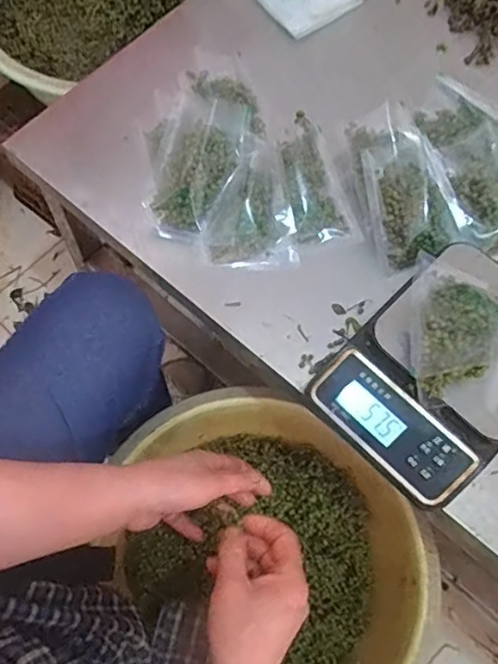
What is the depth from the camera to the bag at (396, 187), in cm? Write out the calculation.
Edges: (359, 122), (434, 255)
Real size parallel to the image plane ~ 15.7 cm
Size in pixels = sqrt((434 - 359)**2 + (255 - 122)**2) = 153 px
Focal length ~ 550 px
Distance = focal length * real size / size in pixels = 550 * 15.7 / 153 = 56.4 cm
